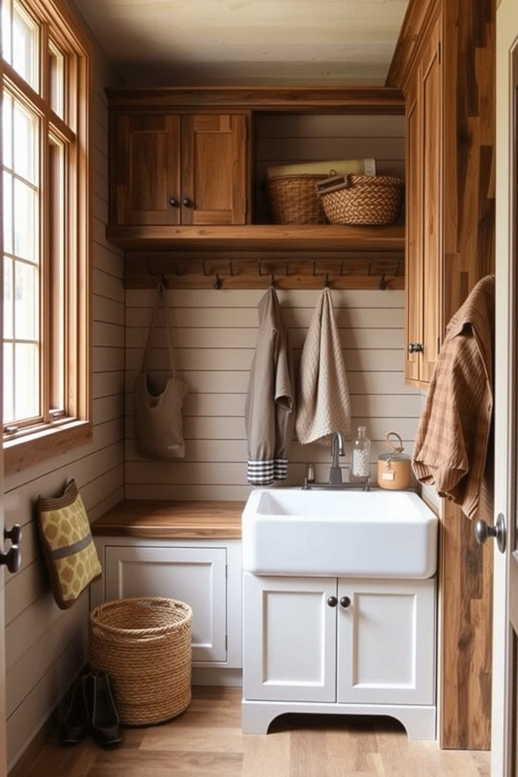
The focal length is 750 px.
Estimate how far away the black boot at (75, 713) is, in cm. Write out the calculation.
Endpoints: (83, 673), (72, 744)
Real span: about 23.7 cm
Span in the image = sqrt((83 - 72)^2 + (744 - 673)^2) = 72 px
Depth = focal length * real span / span in the image = 750 * 23.7 / 72 = 246.9 cm
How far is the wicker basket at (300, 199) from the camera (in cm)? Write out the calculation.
Endpoints: (268, 177), (326, 222)
Real span: about 28.7 cm
Span in the image = sqrt((326 - 268)^2 + (222 - 177)^2) = 73 px
Depth = focal length * real span / span in the image = 750 * 28.7 / 73 = 294.9 cm
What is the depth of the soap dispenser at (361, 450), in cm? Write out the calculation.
Endpoints: (361, 425), (361, 480)
Real span: about 22.3 cm
Span in the image = 480 - 425 = 55 px
Depth = focal length * real span / span in the image = 750 * 22.3 / 55 = 304.1 cm
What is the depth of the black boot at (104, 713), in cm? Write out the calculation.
Endpoints: (106, 674), (106, 746)
Real span: about 23.5 cm
Span in the image = 746 - 674 = 72 px
Depth = focal length * real span / span in the image = 750 * 23.5 / 72 = 244.8 cm
